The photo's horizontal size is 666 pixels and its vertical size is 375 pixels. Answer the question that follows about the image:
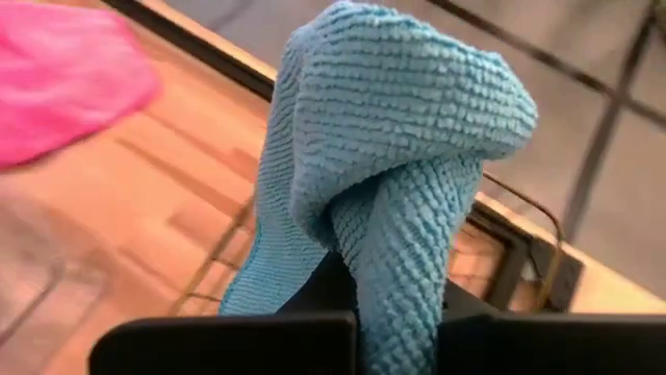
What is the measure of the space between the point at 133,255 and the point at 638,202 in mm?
1816

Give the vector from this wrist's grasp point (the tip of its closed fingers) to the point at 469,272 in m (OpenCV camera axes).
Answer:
(0.132, 0.075, 0.260)

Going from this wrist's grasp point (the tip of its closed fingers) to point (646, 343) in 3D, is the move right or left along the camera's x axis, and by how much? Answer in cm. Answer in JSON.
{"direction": "right", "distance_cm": 2.1}

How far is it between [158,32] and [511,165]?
136.8 centimetres

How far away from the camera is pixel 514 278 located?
1.166 feet

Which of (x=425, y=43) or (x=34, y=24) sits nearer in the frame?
(x=425, y=43)

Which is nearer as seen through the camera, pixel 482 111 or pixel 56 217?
pixel 482 111

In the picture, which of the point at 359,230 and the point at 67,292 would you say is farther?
the point at 67,292

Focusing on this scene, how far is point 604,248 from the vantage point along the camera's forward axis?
1.33m

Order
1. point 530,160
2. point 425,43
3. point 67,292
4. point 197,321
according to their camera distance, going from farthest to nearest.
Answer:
point 530,160 > point 67,292 > point 425,43 > point 197,321

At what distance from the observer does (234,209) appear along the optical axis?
369mm

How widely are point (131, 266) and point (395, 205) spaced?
36.2 centimetres

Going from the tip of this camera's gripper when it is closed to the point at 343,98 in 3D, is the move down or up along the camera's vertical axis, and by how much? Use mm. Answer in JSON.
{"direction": "up", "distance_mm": 37}

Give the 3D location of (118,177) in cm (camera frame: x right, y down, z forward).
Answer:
(-24.4, -1.0, 36.9)

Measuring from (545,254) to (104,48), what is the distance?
0.57 meters

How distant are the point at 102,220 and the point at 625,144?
1.92m

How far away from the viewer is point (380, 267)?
64mm

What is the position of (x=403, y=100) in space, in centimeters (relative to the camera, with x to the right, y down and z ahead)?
(1.2, -1.7, 6.5)

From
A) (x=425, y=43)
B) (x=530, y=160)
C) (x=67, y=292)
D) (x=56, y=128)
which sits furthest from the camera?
(x=530, y=160)

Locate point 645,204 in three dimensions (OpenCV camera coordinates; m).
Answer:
(1.291, 0.075, 1.410)

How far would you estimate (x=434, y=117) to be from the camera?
0.212ft

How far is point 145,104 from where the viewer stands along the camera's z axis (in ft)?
1.31

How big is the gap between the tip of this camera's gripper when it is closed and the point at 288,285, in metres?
0.04

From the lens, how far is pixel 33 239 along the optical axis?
341 millimetres

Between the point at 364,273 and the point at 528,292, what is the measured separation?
359mm

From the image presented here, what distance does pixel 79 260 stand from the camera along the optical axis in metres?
0.34

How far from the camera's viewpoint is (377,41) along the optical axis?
0.07m
